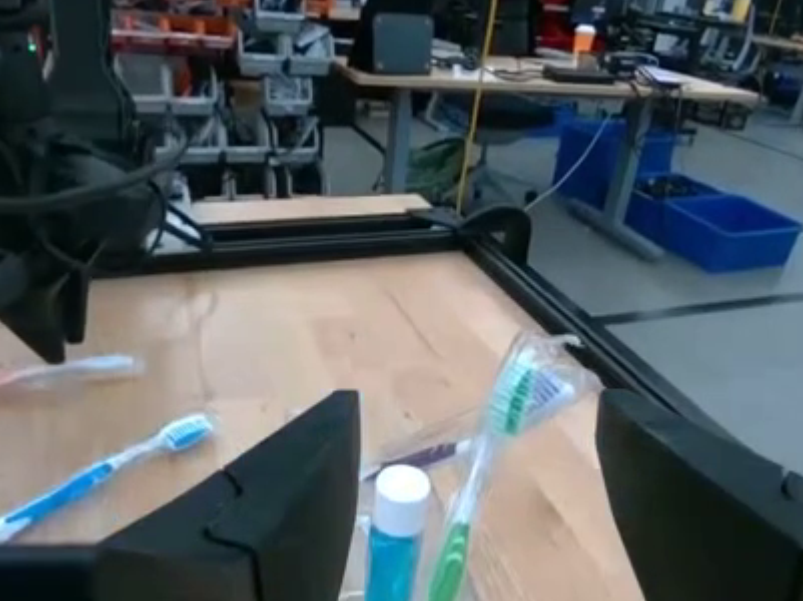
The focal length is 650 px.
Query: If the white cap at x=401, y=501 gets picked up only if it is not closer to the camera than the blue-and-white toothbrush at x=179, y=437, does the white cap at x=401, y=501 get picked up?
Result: no
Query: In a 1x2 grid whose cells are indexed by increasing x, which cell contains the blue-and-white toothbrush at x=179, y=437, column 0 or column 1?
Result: column 0
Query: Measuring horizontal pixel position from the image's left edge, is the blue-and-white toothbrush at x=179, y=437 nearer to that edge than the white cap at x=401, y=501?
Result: yes
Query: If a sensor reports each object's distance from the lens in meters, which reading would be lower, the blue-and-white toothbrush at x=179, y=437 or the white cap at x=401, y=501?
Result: the white cap
